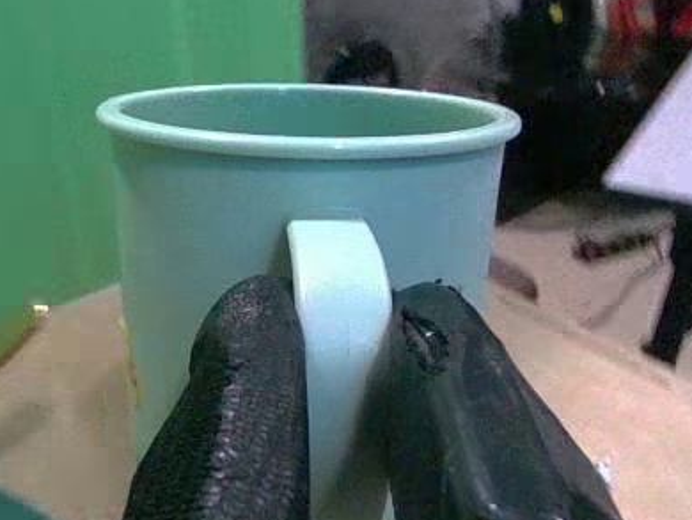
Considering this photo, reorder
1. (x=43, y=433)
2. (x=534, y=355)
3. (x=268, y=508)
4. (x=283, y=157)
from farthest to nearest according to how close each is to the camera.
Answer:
(x=534, y=355)
(x=43, y=433)
(x=283, y=157)
(x=268, y=508)

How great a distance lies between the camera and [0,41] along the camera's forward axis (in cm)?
31.2

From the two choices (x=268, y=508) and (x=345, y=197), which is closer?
(x=268, y=508)

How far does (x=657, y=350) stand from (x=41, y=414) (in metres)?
0.55

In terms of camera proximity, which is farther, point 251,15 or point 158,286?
point 251,15

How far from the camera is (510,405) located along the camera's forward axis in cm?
6.8

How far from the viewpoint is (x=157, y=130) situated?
0.11m

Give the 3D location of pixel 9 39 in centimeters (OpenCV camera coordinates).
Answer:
(-15.2, -10.0, 31.4)

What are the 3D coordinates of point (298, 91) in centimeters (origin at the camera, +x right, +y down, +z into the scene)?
(-1.2, -4.4, 18.7)

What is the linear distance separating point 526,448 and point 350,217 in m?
0.05

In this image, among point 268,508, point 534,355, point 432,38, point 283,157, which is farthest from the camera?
point 432,38

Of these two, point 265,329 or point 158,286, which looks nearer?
point 265,329

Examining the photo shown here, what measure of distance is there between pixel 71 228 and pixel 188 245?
0.921ft

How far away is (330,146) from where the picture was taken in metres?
0.10

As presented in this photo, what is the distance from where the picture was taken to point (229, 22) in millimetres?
382

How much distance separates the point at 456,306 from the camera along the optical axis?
84mm

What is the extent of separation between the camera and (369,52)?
0.78m

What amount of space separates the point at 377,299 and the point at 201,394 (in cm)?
2.6

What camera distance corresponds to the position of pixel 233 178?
10.7cm

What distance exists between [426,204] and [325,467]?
0.05 m

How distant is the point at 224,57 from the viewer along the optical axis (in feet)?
1.28

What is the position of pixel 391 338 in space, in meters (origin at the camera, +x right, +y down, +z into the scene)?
(0.005, 0.009, 0.085)

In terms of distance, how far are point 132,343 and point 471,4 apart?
782 mm
